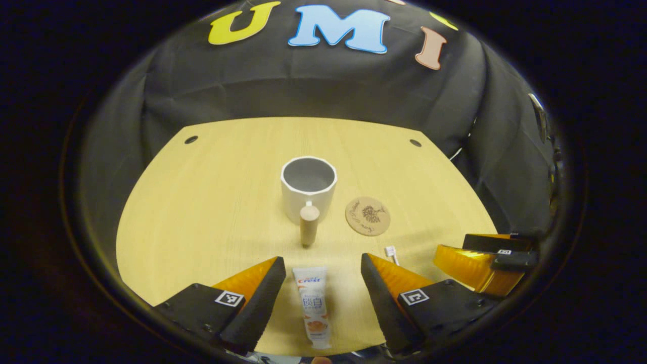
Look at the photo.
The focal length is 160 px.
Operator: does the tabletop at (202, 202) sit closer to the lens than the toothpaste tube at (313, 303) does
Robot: no
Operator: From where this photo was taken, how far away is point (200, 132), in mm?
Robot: 479 millimeters
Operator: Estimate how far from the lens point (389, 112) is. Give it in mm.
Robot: 594 millimeters
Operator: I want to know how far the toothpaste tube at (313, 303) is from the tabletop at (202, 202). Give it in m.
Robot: 0.311 meters
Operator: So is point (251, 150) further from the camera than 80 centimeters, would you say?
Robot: no
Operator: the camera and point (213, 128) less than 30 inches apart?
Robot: yes
